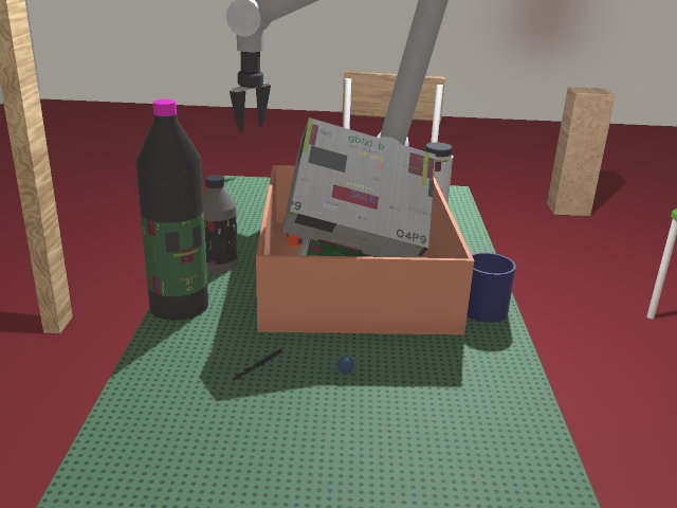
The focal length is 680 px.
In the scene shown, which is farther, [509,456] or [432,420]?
[432,420]

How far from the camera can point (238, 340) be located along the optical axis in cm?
96.2

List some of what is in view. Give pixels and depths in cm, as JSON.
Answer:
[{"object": "bottle", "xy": [172, 218], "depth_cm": 93.6}, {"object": "ball", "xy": [345, 364], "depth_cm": 88.3}, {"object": "mug", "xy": [491, 287], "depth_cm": 100.5}]

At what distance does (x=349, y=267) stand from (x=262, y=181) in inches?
26.52

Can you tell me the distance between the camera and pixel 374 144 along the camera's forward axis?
103.4 centimetres

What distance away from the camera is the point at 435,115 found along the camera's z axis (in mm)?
2858

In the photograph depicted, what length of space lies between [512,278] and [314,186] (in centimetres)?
32.4

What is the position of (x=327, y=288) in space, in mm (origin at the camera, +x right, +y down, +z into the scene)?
(-16, 48, 956)

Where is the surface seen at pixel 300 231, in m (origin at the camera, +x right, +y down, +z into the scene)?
(-0.054, -0.032, 0.976)

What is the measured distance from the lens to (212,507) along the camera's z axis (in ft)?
2.25

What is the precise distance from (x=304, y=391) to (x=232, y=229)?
367 millimetres

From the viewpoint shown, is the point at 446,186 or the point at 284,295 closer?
the point at 284,295

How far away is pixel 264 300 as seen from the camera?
961mm

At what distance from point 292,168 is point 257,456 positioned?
0.66 m

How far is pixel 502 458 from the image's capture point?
2.504 ft

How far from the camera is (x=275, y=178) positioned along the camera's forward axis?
4.227ft

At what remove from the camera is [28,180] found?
2.26 metres
